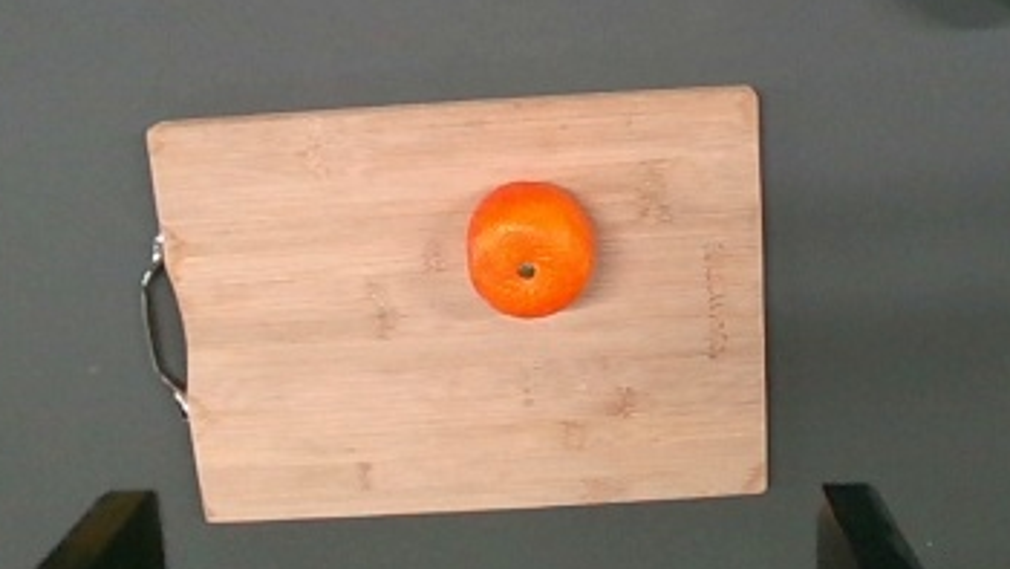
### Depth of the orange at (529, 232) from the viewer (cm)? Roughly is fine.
56 centimeters from the camera.

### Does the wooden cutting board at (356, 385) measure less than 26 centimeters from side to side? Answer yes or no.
No.

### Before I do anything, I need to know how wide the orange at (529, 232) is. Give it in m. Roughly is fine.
It's about 0.06 meters across.

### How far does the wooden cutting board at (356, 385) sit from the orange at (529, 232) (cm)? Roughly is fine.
The distance is about 16 centimeters.

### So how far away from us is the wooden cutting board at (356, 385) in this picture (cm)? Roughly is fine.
64 centimeters.

